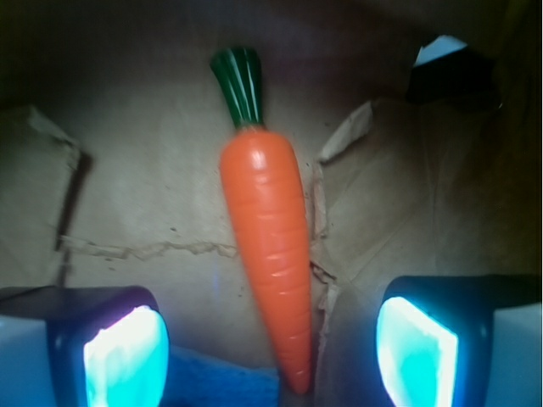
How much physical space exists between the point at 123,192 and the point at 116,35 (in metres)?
0.067

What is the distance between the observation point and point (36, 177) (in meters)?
0.109

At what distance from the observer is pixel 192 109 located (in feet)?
0.395

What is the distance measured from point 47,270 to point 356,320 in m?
0.123

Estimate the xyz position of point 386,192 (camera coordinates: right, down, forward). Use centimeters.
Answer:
(5.3, -0.6, 11.4)

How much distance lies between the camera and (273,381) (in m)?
0.086

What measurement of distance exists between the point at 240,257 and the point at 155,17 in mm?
105

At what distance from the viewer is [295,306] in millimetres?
94

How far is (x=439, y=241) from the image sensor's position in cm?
11.3

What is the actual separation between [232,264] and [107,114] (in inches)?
3.28

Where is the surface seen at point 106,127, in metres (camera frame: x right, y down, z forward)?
(-0.065, -0.034, 0.117)

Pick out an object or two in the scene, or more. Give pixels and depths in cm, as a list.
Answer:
- blue sponge (222, 383): 8.4 cm
- carrot (266, 246): 9.4 cm

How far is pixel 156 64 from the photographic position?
11.9 cm

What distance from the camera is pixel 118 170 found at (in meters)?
0.115

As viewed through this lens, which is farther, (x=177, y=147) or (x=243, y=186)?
(x=177, y=147)

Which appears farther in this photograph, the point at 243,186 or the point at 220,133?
the point at 220,133

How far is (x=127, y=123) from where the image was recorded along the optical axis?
118 millimetres
